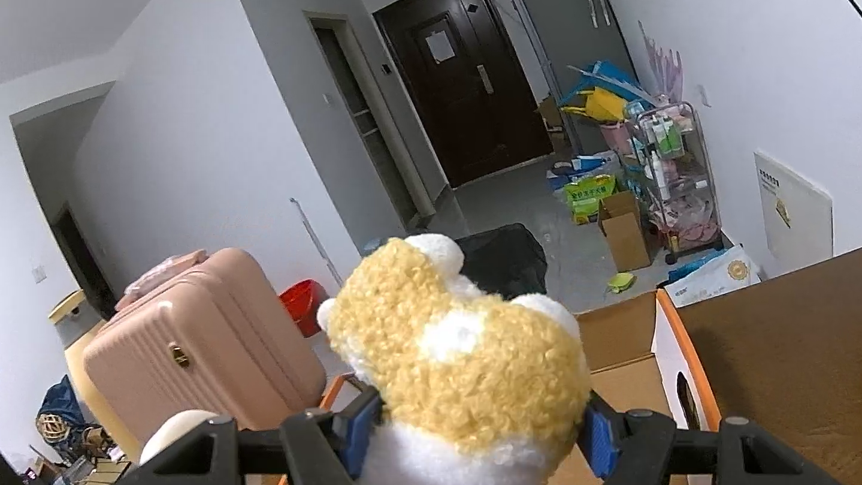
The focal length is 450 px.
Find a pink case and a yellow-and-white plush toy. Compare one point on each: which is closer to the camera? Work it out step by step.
Pink case: pixel (213, 340), depth: about 38.5 cm
Yellow-and-white plush toy: pixel (483, 383), depth: about 10.8 cm
Depths: 10.8 < 38.5
Closer to the camera: yellow-and-white plush toy
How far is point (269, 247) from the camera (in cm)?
283.3
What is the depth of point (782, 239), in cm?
109.2
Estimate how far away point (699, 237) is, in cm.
183.2
